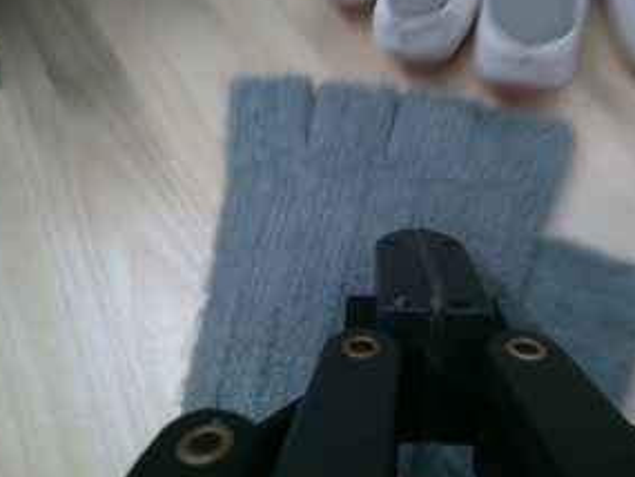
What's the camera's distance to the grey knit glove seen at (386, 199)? The depth is 13.4 centimeters.
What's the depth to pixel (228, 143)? Around 15.2 centimeters.
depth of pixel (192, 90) The camera is 16.4 centimeters from pixel (192, 90).
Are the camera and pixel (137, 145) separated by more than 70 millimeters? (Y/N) Y
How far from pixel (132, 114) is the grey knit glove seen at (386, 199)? Roughly 9.1 centimeters in a straight line.
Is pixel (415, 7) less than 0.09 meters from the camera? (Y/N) N
